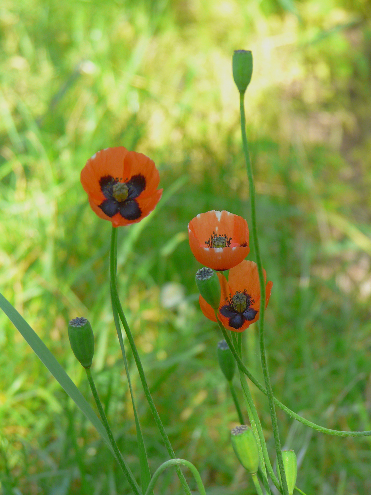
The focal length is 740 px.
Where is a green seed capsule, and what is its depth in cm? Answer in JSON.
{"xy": [81, 340], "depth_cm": 26.2}
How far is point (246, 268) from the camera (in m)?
0.287
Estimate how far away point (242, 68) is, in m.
0.256
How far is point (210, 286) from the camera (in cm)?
25.3
